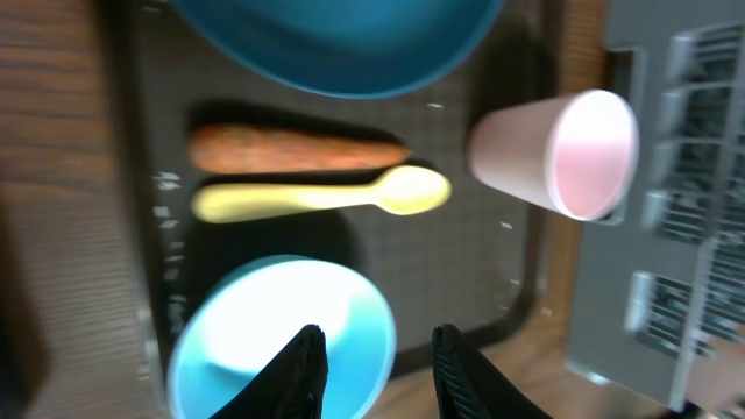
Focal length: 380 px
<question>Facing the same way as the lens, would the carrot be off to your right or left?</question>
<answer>left</answer>
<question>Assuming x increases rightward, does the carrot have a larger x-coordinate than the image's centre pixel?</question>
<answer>no</answer>
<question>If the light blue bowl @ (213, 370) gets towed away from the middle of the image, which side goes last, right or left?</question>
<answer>right</answer>
